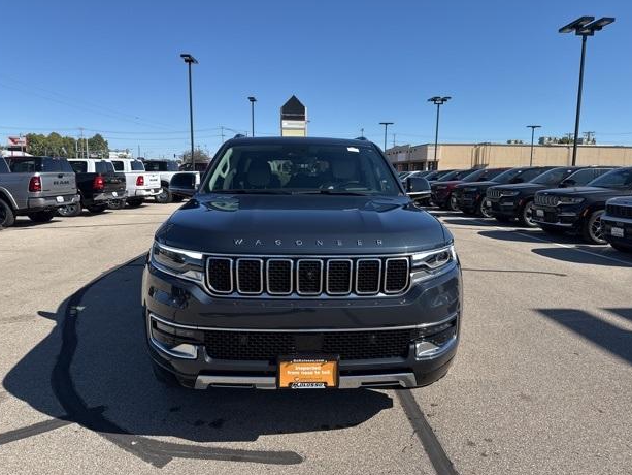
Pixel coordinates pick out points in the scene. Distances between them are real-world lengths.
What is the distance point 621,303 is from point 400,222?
4.48 metres

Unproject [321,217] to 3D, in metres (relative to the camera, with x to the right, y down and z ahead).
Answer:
(0.03, -0.13, 3.10)

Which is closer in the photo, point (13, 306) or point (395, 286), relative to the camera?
point (395, 286)

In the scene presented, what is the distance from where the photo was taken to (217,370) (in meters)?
2.74

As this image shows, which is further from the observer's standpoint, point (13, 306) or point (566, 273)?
point (566, 273)

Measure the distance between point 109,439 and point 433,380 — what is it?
1.97 m

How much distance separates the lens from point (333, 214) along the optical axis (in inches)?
126

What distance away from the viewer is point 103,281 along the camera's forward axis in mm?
7015

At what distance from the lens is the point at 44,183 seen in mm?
13566

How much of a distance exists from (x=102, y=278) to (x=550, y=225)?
9.78 metres

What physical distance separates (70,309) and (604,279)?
7331 mm

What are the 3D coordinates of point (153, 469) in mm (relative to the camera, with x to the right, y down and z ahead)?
(-885, 1258, 2704)

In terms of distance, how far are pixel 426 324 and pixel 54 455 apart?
87.6 inches

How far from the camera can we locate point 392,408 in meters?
3.44

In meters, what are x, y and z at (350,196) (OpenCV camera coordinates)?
(0.27, -0.32, 3.93)

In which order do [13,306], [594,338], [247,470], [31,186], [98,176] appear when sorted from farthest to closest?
[98,176]
[31,186]
[13,306]
[594,338]
[247,470]

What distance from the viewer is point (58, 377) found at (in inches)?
150

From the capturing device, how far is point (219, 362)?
2734 millimetres

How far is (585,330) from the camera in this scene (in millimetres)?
5013

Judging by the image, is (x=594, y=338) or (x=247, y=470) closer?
(x=247, y=470)

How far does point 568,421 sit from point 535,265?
5.65 meters

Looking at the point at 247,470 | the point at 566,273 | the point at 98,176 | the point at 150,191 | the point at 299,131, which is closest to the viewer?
the point at 247,470

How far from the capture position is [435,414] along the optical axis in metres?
3.34
